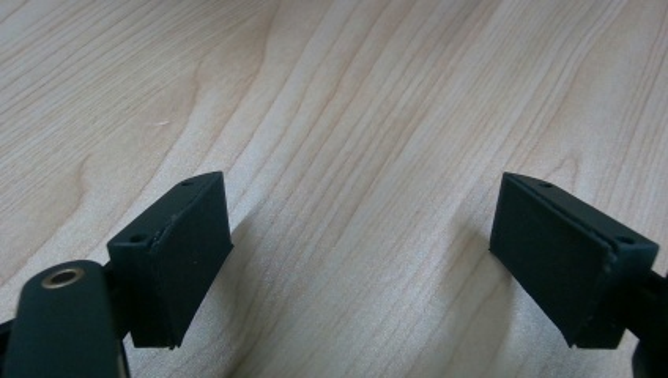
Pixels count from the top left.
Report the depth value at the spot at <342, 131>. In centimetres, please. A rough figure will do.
Roughly 12 cm from the viewpoint.
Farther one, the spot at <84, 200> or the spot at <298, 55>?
That's the spot at <298, 55>.
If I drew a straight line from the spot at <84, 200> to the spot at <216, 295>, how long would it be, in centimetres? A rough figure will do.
Around 5 cm.
